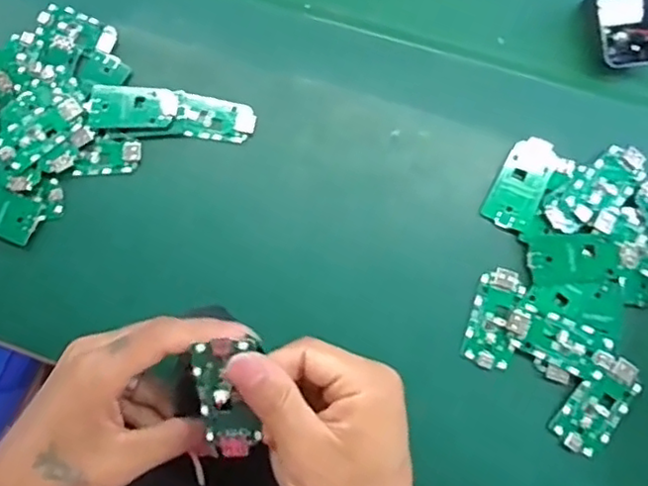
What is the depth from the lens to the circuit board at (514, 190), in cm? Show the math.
Edge pixels: (544, 140), (499, 228)
Real span parallel to the image plane ~ 6.7 cm
Span in the image = sqrt((544 - 499)**2 + (228 - 140)**2) = 99 px
Focal length ~ 620 px
Depth = focal length * real span / span in the image = 620 * 6.7 / 99 = 42.0 cm
